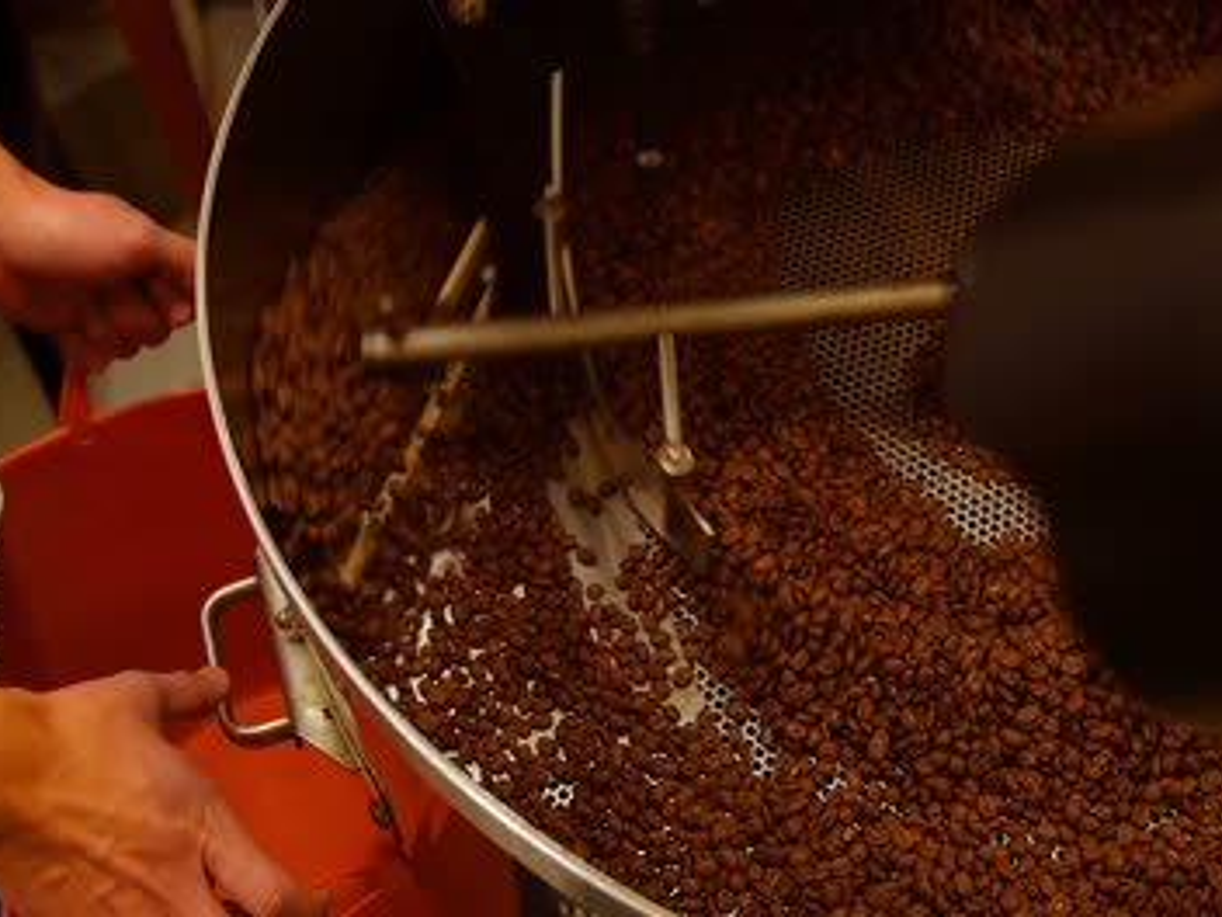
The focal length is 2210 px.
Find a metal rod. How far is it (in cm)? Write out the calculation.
Pixel: (654, 324)
Opposite edges: (362, 352), (952, 296)
Apparent size = √((952 - 362)² + (352 - 296)²) = 593 px
Physical size ≈ 26.0 cm
Distance from the camera = focal length · physical size / apparent size = 2210 · 26.0 / 593 = 96.9 cm
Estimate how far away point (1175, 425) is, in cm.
61.9
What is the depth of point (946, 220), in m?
1.156
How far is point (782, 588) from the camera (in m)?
1.056
